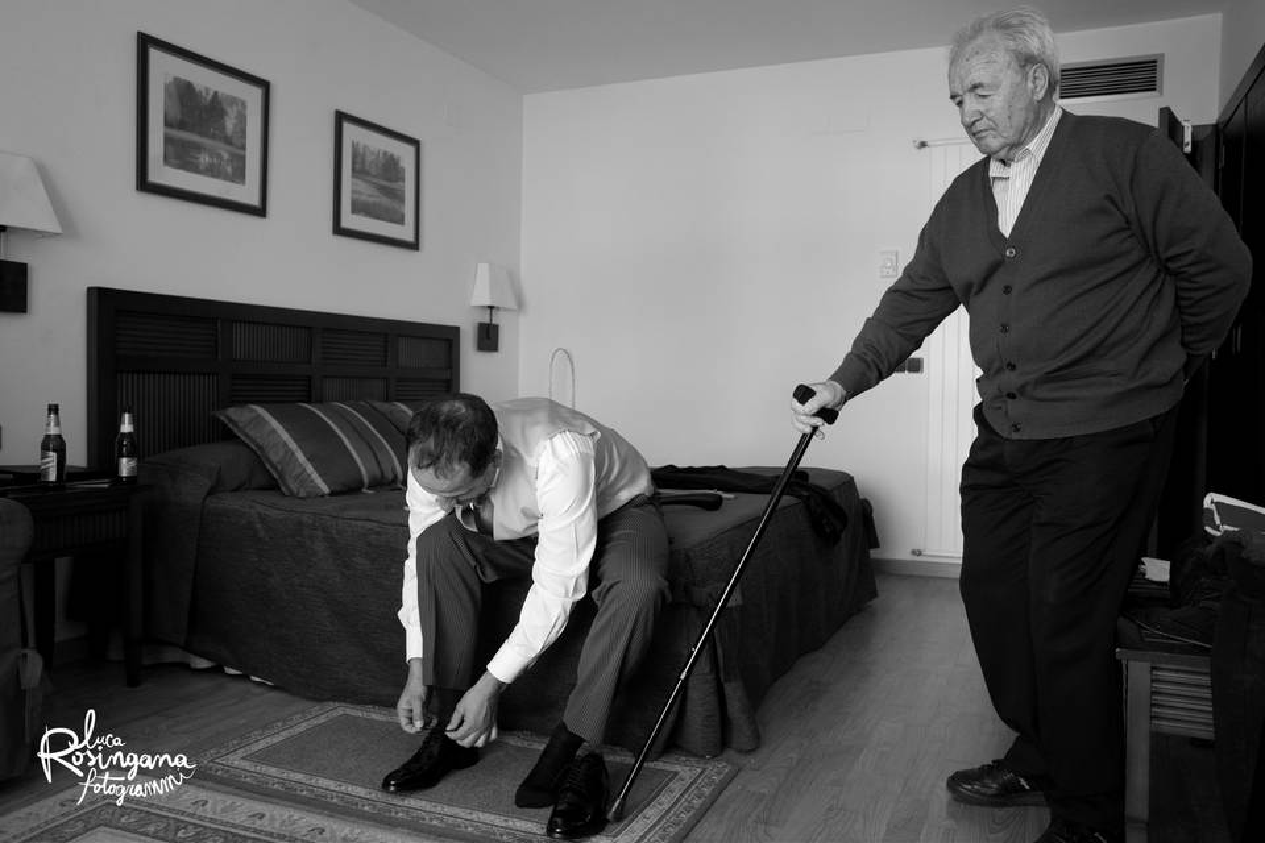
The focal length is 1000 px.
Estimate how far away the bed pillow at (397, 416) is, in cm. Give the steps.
Opposite edges: (368, 403), (411, 423)
Real span ≈ 18.8 cm
Apparent span = √((411 − 368)² + (423 − 403)²) = 47 px
Distance = focal length × real span ÷ apparent span = 1000 × 18.8 ÷ 47 = 400.0 cm
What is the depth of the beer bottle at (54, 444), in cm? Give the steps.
Opposite edges: (52, 403), (52, 484)
Real span ≈ 21.7 cm
Apparent span = 484 − 403 = 81 px
Distance = focal length × real span ÷ apparent span = 1000 × 21.7 ÷ 81 = 267.9 cm
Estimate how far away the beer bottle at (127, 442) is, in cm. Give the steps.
Opposite edges: (127, 410), (127, 481)
Real span ≈ 20.2 cm
Apparent span = 481 − 410 = 71 px
Distance = focal length × real span ÷ apparent span = 1000 × 20.2 ÷ 71 = 284.5 cm
